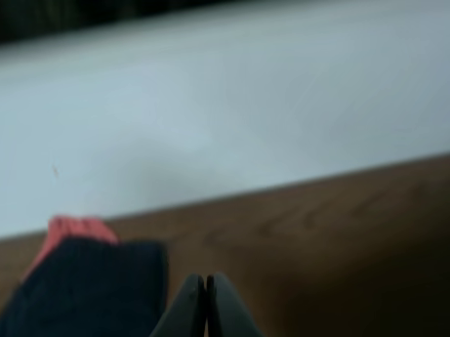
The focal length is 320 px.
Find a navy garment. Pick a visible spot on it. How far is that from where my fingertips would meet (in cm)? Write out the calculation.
Where the fingertips would meet: pixel (203, 288), depth ≈ 9.5 cm
Navy garment: pixel (85, 306), depth ≈ 51.2 cm
Forward = object depth - fingertip depth = 51.2 - 9.5 = 41.7 cm
Right of the fingertips ≈ -19.6 cm
Down from the fingertips ≈ 17.7 cm
Straight-line distance = √(forward² + right² + down²) = √(41.7² + (-19.6)² + 17.7²) = 49.4 cm
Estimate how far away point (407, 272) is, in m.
0.55
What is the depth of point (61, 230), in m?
0.66
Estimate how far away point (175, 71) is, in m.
0.48
